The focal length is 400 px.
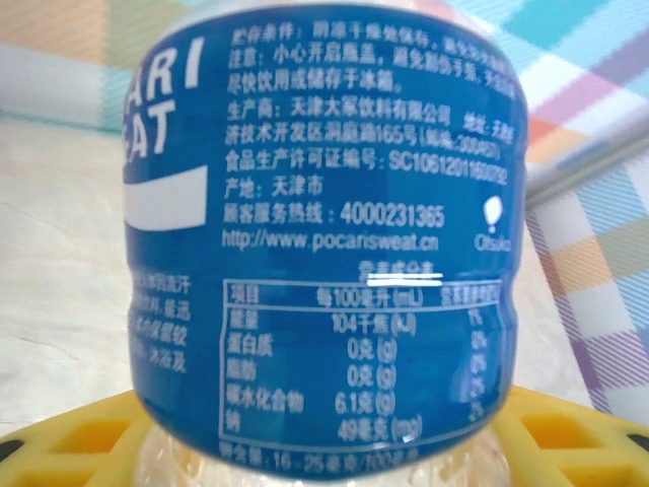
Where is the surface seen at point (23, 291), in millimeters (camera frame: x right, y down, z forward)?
(-252, 40, 337)

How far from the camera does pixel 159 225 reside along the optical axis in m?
0.066

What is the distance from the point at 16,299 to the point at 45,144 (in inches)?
6.27

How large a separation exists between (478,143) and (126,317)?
37.6 cm

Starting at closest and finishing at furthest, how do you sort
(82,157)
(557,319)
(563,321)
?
(82,157) < (557,319) < (563,321)

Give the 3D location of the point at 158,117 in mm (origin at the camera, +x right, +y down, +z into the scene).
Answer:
(-27, -21, 66)

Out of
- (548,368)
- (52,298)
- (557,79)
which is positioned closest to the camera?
(52,298)

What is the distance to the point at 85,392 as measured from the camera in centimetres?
33.1

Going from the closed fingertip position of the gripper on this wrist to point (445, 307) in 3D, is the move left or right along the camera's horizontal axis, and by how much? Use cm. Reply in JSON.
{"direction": "right", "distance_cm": 1.9}

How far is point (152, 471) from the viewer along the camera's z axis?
0.221ft

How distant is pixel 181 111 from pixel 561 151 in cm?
78.1

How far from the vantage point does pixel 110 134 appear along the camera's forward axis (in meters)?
0.433

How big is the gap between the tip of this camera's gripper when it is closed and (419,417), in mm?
37

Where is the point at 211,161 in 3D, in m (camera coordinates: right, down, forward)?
(-0.016, -0.013, 0.061)

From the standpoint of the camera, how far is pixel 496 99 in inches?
2.62

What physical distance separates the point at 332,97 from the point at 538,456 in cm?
6.0

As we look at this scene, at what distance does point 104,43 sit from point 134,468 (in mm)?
389

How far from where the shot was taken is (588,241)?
738mm

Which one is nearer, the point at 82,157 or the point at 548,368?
the point at 82,157

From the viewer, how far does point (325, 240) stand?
0.058 meters

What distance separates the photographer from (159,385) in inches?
2.63

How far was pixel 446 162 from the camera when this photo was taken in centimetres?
6.1

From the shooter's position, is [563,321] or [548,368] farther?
[563,321]

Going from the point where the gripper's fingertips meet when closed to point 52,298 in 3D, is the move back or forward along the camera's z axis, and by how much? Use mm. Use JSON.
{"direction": "forward", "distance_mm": 253}

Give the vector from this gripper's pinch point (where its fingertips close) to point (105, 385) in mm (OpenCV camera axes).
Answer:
(-184, 86, 247)

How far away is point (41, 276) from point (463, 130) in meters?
0.394

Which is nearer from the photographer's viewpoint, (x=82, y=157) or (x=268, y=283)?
(x=268, y=283)
